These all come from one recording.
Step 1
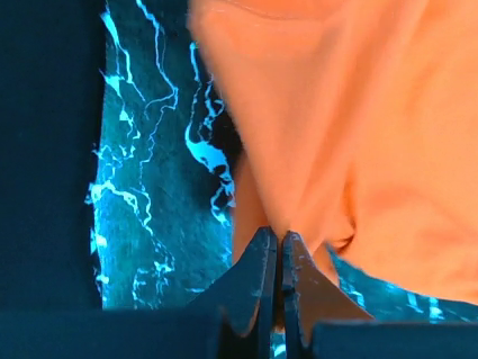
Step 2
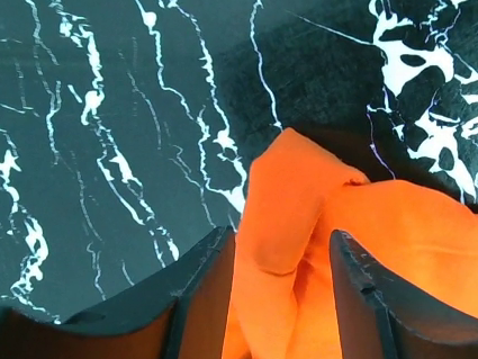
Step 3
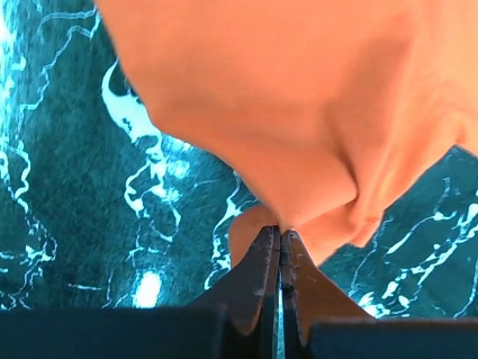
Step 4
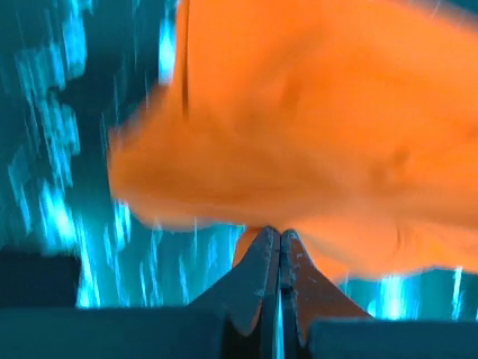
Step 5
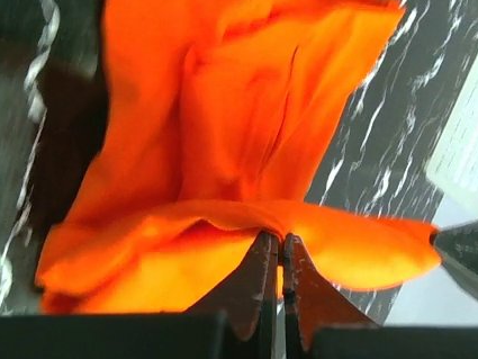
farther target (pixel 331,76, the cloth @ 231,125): pixel 331,76
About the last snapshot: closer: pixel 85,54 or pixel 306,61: pixel 85,54
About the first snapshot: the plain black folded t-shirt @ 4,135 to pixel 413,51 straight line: 9.9 in
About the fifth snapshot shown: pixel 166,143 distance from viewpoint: 10.1 in
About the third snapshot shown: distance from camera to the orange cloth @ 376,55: 7.6 in
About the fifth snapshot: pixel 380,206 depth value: 21.1 in
